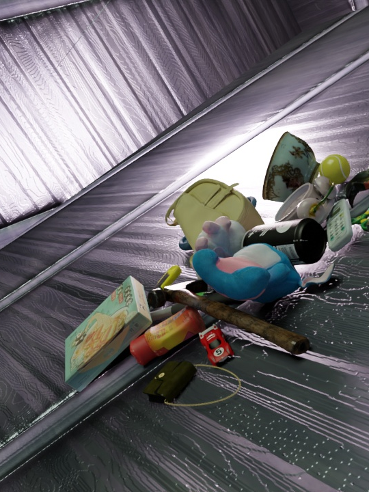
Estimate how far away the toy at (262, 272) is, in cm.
100.5
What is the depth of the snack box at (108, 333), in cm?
118.5
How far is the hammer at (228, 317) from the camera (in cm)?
99.6
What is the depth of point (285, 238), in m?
1.082
